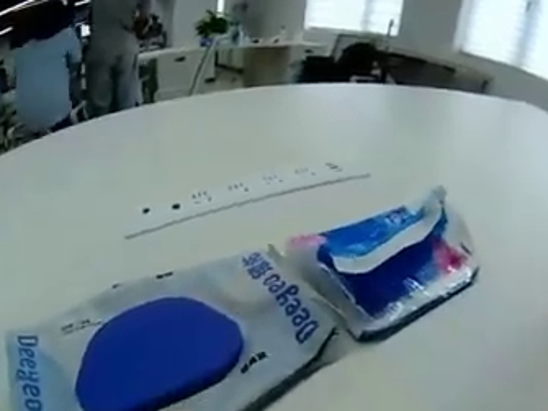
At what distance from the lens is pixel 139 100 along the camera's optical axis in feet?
8.042

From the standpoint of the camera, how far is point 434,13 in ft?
7.841

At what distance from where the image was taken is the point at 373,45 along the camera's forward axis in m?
2.301

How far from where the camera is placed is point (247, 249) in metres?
0.291

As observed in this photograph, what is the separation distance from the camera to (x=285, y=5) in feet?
14.327

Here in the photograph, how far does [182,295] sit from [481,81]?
2580 mm

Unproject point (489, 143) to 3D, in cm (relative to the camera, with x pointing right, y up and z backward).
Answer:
(42.6, 14.9, -60.9)

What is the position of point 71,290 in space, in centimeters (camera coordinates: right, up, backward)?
(-17.8, -5.8, -25.5)

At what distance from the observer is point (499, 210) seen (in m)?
0.357

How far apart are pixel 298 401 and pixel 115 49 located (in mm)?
2493

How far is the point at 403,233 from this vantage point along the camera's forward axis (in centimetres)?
23.3

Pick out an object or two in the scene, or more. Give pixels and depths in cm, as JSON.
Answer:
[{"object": "blue wipes pack", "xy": [388, 257], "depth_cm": 20.8}, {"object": "blue-oval pouch", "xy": [161, 361], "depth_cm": 18.0}, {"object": "white table", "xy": [462, 174], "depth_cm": 44.5}]

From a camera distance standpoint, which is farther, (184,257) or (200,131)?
(200,131)

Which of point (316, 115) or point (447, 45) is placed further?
point (447, 45)

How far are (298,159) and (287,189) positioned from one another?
8.8 cm

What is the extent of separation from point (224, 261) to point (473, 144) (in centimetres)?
54.4

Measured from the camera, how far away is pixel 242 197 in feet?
1.213

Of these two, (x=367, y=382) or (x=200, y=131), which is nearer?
(x=367, y=382)
